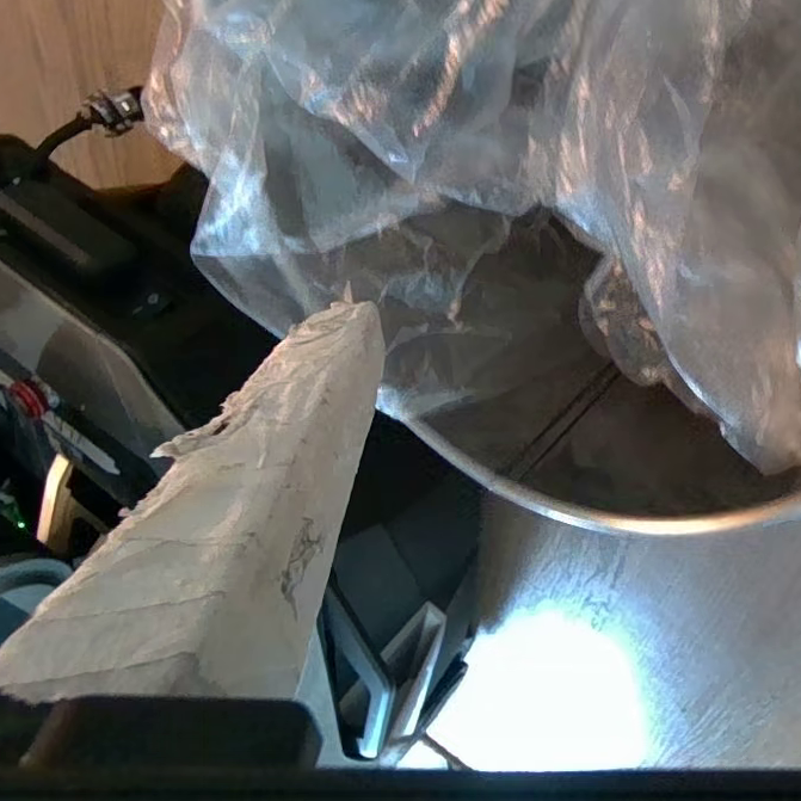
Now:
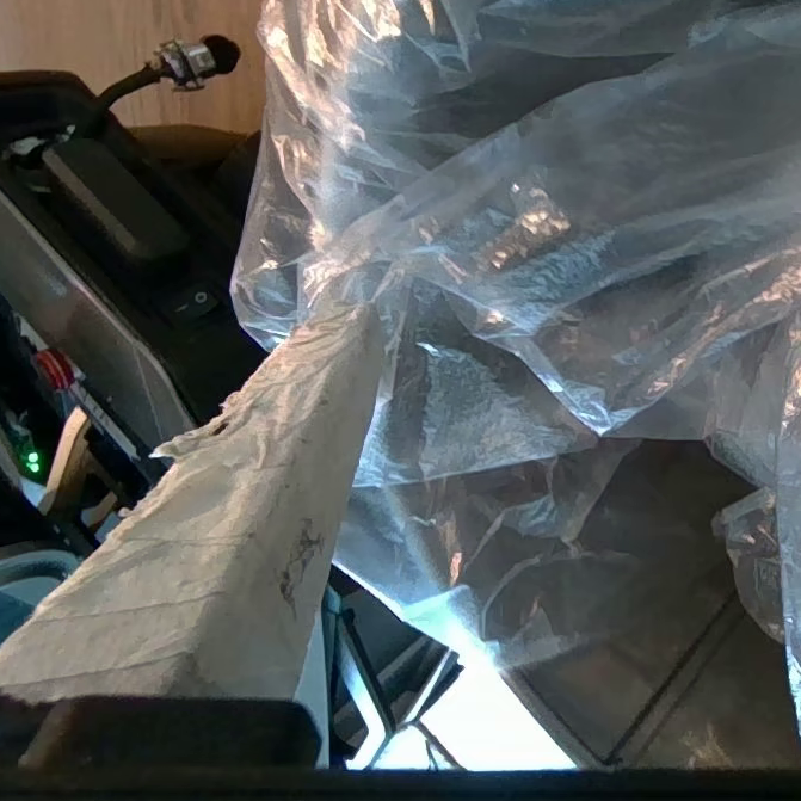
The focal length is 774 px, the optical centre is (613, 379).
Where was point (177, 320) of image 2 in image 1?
[135, 317]
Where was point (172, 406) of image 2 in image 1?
[144, 395]
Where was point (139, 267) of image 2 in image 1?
[96, 276]
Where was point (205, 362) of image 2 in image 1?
[166, 348]
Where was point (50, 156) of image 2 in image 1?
[3, 200]
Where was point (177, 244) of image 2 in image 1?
[126, 254]
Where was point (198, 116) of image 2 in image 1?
[135, 179]
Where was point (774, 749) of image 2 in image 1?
[649, 467]
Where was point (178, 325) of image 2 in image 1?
[137, 318]
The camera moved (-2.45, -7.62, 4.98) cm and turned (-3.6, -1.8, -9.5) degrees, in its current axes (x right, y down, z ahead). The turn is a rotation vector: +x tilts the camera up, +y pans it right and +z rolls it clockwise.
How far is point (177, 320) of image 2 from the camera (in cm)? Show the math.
In image 1: (135, 317)
Lens distortion: small
Corrected for the turn = (135, 317) rotated by (3.6, 1.8, 9.5) degrees = (184, 194)
Shift in y = 194 - 320 = -126 px
Pixels from centre = 194 - 379 = -185 px
Depth = (focal length * move down - pixels from centre * move ahead) / shift = (774 * (-7.62) - (-185) * 4.98) / (-126) = (-5897.88 - (-921.3)) / (-126) = -4976.58 / (-126) = 39.5 cm
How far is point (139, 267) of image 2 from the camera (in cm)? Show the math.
In image 1: (96, 276)
Lens distortion: small
Corrected for the turn = (96, 276) rotated by (3.6, 1.8, 9.5) degrees = (151, 147)
Shift in y = 147 - 267 = -120 px
Pixels from centre = 147 - 379 = -232 px
Depth = (focal length * move down - pixels from centre * move ahead) / shift = (774 * (-7.62) - (-232) * 4.98) / (-120) = (-5897.88 - (-1155.36)) / (-120) = -4742.52 / (-120) = 39.5 cm
